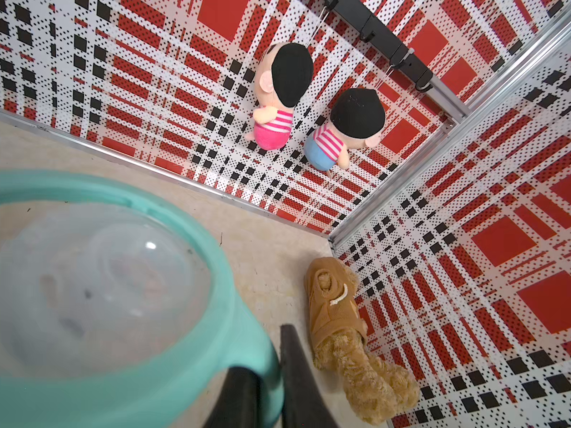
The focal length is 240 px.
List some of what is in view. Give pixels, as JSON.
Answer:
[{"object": "teal handle ring", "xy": [236, 296]}]

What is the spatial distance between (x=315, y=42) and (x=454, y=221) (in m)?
0.47

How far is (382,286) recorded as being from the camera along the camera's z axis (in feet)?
2.22

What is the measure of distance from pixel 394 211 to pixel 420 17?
1.364 feet

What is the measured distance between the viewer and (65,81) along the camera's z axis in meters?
0.43

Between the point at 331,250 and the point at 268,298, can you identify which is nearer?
the point at 268,298

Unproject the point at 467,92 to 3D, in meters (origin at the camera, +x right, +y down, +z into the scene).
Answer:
(0.407, -0.255, 0.573)

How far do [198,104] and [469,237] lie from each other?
639mm

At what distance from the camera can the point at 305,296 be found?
22.73 inches

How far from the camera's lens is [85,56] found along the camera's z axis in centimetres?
40.9

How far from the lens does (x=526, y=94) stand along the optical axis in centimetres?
53.0

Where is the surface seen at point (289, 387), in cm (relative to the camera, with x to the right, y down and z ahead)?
(0.1, 4.5, 6.7)

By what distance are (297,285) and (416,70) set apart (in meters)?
0.48

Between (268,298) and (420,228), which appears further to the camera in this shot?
(420,228)

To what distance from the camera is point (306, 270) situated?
2.097ft

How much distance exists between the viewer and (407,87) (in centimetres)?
54.3

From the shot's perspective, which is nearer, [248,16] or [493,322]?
[248,16]

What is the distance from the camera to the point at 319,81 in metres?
0.51
